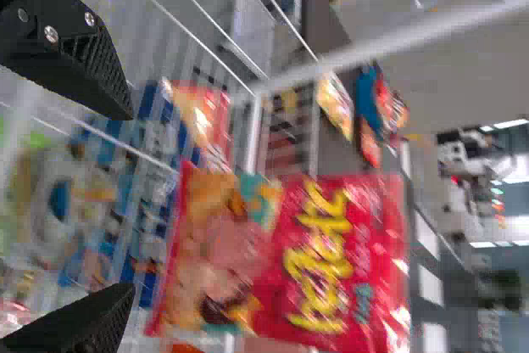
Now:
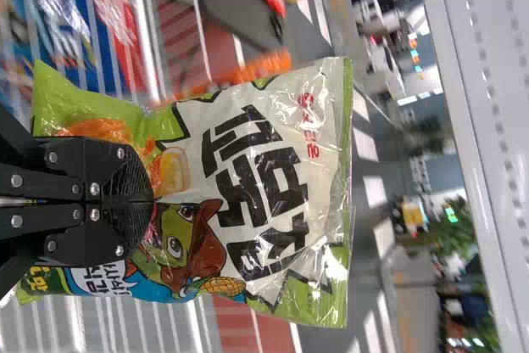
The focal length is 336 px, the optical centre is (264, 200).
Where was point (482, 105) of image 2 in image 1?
out of view
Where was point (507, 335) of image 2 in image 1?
out of view
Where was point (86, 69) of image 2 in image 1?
hidden
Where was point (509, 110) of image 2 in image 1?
out of view
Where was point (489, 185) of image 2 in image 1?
out of view
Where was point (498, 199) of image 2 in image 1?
out of view
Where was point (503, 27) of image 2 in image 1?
out of view
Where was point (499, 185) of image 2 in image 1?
out of view
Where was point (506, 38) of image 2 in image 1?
out of view
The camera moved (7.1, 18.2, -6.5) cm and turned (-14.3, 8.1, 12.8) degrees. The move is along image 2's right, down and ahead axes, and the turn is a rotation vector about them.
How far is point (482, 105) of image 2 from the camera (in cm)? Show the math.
Match in image 1: out of view, so can't triangulate
Depth ≈ 25.9 cm
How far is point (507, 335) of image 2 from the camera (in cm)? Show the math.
Match in image 1: out of view, so can't triangulate
Depth ≈ 25.8 cm
